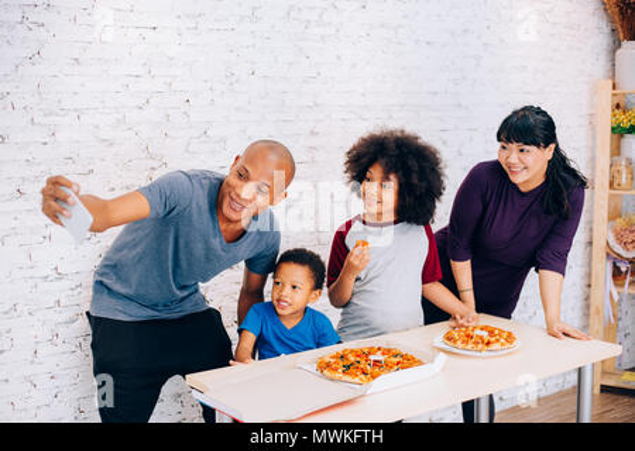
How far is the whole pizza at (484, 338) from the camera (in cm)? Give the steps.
Edge pixels: (442, 340), (516, 337)
True size ≈ 21.8 cm
Size in the image = √((516 - 442)² + (340 - 337)²) = 74 px
Focal length ≈ 700 px
Depth = focal length · true size / size in the image = 700 · 21.8 / 74 = 206.2 cm
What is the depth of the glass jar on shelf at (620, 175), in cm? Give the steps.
Edge pixels: (621, 156), (621, 190)
True size ≈ 17.9 cm
Size in the image = 190 - 156 = 34 px
Depth = focal length · true size / size in the image = 700 · 17.9 / 34 = 368.5 cm
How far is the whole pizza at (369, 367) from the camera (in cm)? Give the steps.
Edge pixels: (315, 369), (421, 360)
True size ≈ 28.3 cm
Size in the image = √((421 - 315)² + (369 - 360)²) = 106 px
Depth = focal length · true size / size in the image = 700 · 28.3 / 106 = 186.9 cm
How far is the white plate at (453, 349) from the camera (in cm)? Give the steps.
Edge pixels: (433, 342), (517, 348)
True size ≈ 24.4 cm
Size in the image = √((517 - 433)² + (348 - 342)²) = 84 px
Depth = focal length · true size / size in the image = 700 · 24.4 / 84 = 203.3 cm
